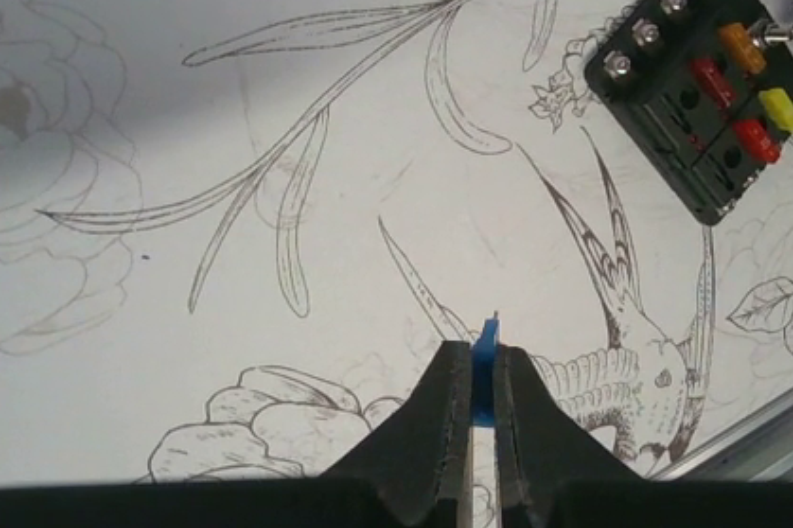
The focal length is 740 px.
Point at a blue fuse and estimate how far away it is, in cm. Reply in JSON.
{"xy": [491, 347], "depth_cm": 14.0}
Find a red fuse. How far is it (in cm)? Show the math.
Pixel: (706, 72)
Opposite edges: (696, 59), (730, 107)
Size in the image = √((730 - 696)² + (107 - 59)²) = 59 px
True size ≈ 2.0 cm
Distance from the camera = focal length · true size / size in the image = 740 · 2.0 / 59 = 25.1 cm
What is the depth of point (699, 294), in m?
0.305
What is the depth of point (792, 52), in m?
0.291
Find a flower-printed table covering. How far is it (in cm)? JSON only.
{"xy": [248, 123], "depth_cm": 21.6}
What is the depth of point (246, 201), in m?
0.221
